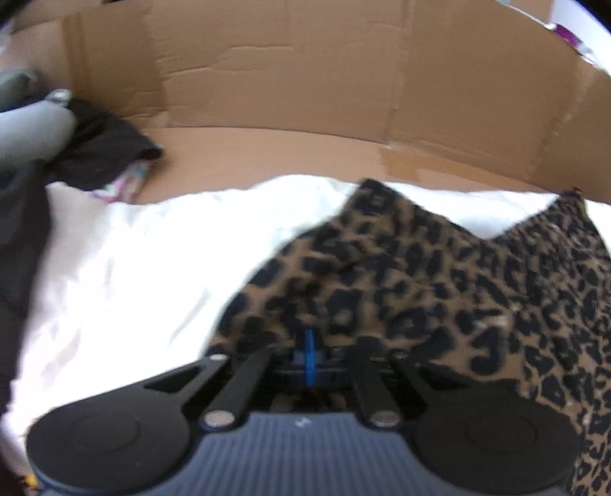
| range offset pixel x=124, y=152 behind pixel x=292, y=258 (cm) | 10.1 |
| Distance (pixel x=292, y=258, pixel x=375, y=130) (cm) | 20.5 |
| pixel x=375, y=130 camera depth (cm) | 27.7 |
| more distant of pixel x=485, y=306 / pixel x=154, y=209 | pixel x=154, y=209 |
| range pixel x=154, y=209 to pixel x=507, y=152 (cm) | 38.3 |
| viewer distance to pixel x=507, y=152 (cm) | 25.0 |
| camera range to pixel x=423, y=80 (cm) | 21.4 |
